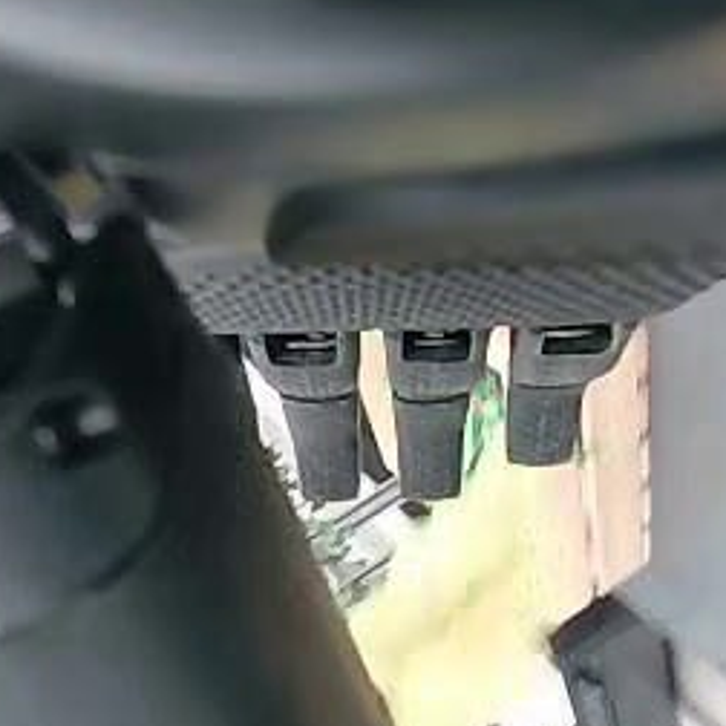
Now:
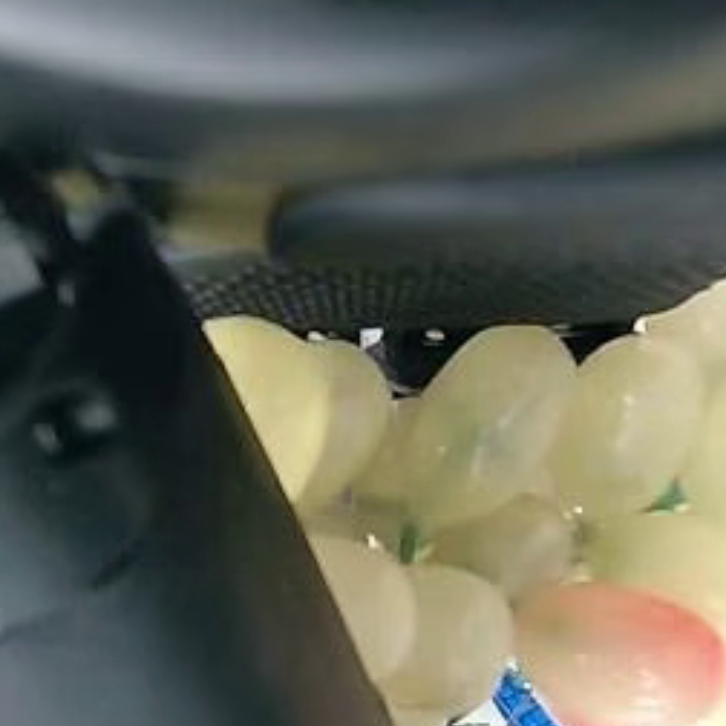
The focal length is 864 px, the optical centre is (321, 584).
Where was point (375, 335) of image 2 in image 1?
on the gripper
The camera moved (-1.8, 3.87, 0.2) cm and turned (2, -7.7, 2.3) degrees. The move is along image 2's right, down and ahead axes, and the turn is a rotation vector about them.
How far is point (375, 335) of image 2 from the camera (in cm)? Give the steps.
Same point in image 1: it moves with the camera, so can't triangulate
Depth by eye ≈ 10.3 cm
